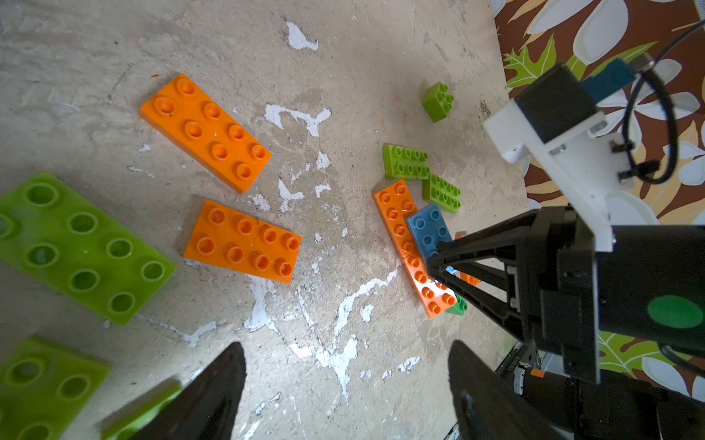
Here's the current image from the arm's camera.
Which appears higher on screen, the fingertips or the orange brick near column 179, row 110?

The orange brick near column 179, row 110.

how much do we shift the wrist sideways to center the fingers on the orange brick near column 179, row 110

Left 93 millimeters.

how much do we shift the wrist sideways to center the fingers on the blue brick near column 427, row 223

Right 70 millimeters.

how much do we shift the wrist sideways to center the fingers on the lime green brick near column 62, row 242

Left 118 millimeters.

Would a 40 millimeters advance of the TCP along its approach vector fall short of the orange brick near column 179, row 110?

Yes.

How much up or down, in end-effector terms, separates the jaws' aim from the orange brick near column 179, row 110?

Up 75 millimeters.

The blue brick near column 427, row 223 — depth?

222 millimeters.

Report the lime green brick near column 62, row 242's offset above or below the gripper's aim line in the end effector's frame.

Up 33 millimeters.

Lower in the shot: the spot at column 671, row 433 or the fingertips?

The spot at column 671, row 433.

